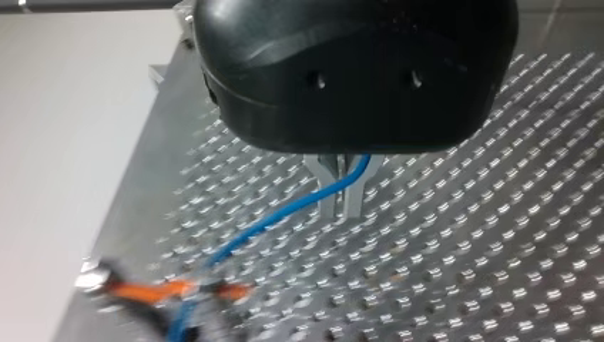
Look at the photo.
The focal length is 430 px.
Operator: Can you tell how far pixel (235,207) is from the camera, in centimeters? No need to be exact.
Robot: 32 cm.
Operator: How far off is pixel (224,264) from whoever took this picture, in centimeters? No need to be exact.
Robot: 29 cm.
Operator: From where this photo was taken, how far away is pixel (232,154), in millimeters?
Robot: 348 mm.
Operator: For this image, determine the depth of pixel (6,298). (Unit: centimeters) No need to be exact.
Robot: 31 cm.
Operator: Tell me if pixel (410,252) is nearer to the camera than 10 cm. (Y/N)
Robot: N.
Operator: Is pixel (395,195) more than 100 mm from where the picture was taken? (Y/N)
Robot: Y.
